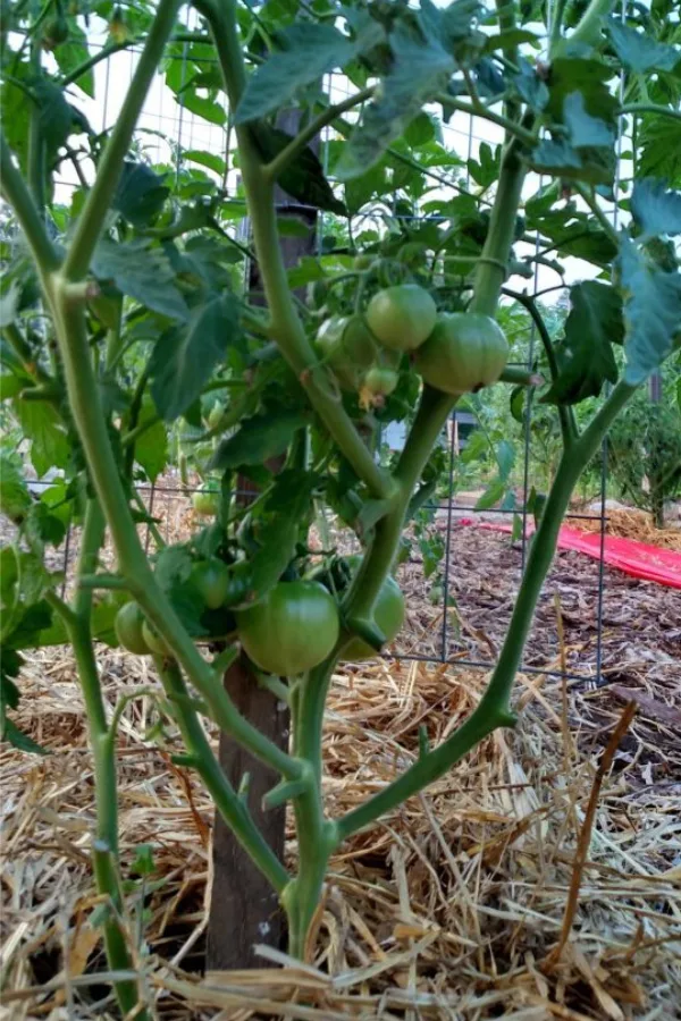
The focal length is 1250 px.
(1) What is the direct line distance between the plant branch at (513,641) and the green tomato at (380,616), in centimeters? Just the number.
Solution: 12.7
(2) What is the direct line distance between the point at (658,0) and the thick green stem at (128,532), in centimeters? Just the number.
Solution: 71.5
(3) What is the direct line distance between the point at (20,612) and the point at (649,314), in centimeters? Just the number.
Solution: 49.3
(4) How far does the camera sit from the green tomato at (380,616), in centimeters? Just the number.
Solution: 96.5
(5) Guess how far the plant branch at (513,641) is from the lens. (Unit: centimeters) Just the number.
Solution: 102.2
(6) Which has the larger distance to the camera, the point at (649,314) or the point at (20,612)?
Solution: point at (20,612)
